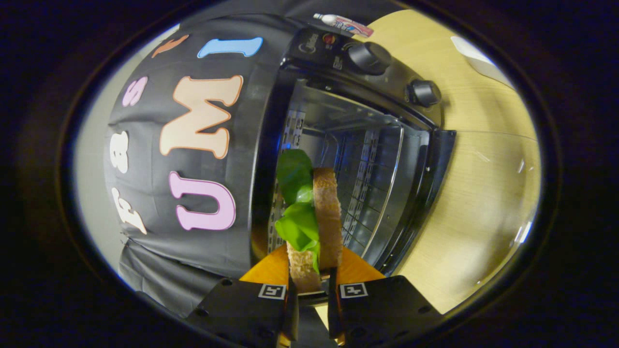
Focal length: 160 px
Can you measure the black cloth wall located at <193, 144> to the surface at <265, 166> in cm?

55.6cm

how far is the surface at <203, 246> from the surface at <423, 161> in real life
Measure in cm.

85.0cm

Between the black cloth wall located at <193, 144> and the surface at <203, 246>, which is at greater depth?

The surface at <203, 246>

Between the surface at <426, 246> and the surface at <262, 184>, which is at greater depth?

The surface at <426, 246>

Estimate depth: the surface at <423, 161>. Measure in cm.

14.5cm

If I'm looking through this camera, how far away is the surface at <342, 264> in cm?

9.3cm

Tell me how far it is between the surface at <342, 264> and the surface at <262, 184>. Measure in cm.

8.1cm

